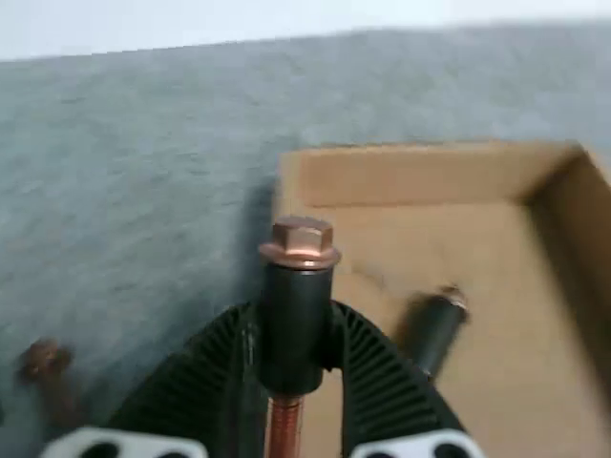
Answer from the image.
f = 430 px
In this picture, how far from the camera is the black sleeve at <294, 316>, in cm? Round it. 11
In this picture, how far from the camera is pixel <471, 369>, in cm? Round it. 19
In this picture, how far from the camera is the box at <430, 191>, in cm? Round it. 24
